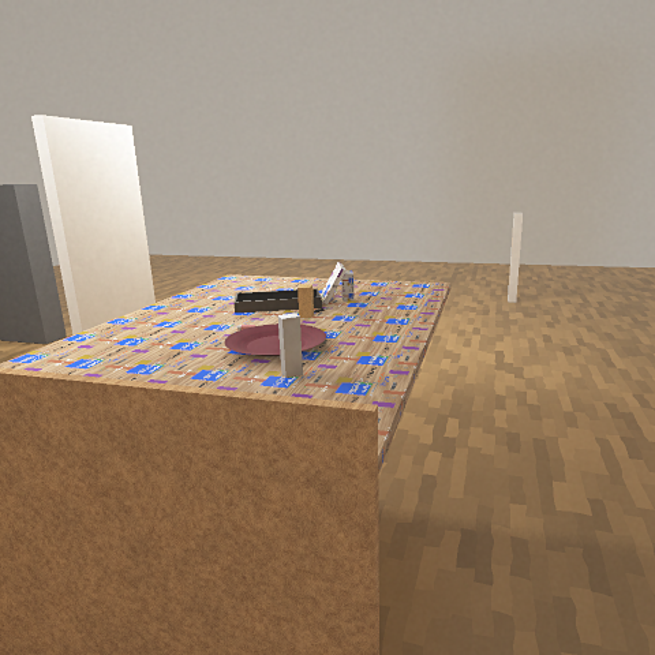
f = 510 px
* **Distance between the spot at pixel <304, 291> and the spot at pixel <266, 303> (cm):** 16.9
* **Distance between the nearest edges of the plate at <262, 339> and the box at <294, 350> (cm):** 6.0
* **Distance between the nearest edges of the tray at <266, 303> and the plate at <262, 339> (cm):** 22.1
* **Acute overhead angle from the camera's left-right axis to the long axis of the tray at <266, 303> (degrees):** 6
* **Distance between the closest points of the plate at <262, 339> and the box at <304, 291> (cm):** 12.9
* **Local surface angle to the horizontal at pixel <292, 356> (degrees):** 89
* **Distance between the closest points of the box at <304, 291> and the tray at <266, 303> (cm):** 6.2
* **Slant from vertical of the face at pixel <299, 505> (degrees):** 0
